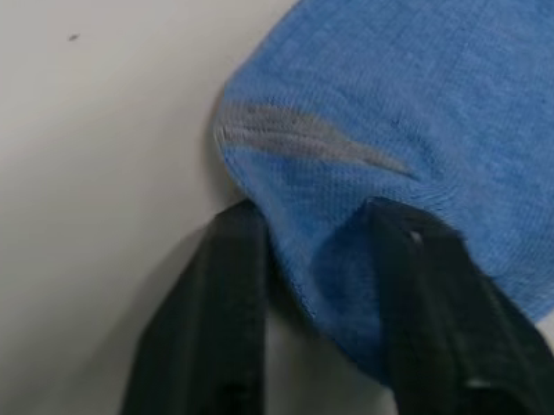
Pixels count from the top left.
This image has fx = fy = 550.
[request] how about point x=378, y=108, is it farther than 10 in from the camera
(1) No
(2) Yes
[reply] 1
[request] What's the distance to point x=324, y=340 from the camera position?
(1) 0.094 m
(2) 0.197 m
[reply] 1
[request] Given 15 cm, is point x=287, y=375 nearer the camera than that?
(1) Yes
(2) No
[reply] 1
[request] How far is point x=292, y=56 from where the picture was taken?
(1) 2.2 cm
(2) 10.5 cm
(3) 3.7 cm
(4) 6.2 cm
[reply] 2
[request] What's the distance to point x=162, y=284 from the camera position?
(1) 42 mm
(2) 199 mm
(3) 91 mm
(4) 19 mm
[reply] 3
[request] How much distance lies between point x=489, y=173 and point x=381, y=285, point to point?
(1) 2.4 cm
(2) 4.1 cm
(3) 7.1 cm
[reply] 2
